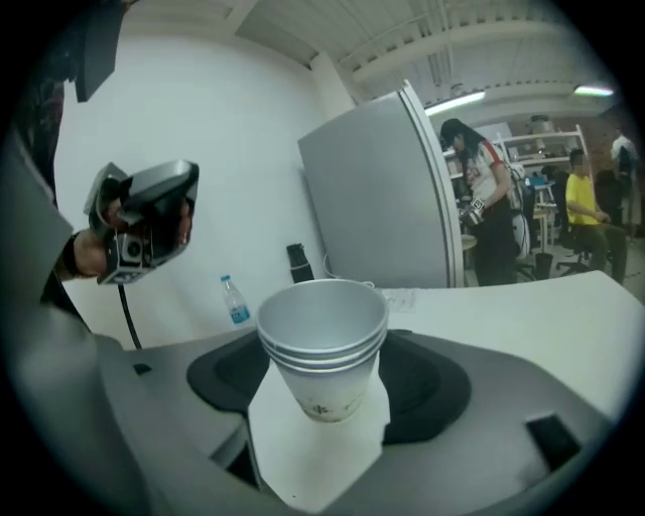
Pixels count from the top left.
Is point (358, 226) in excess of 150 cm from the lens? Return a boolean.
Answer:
false
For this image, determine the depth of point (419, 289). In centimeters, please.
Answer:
about 47.5 cm
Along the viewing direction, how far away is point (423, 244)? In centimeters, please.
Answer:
about 50.2 cm
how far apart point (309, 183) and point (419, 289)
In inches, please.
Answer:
about 25.0 in
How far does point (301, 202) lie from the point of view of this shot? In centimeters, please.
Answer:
about 77.8 cm
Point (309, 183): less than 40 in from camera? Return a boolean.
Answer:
true
